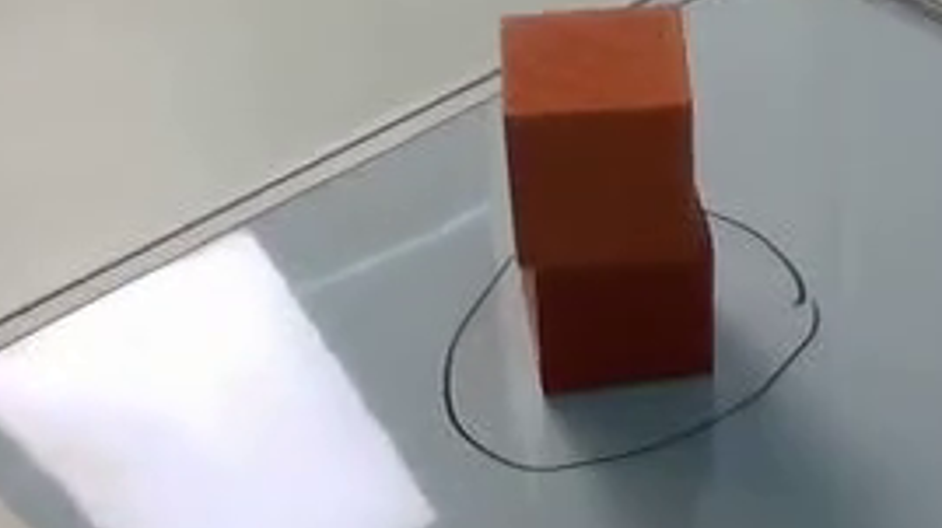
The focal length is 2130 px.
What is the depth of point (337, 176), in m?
0.706
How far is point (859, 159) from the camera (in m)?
0.696
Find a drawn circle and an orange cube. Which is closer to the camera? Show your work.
Drawn circle: at (768, 312), depth ≈ 63.6 cm
Orange cube: at (597, 103), depth ≈ 54.6 cm
Depths: 54.6 < 63.6
Closer: orange cube
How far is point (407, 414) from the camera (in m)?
0.611
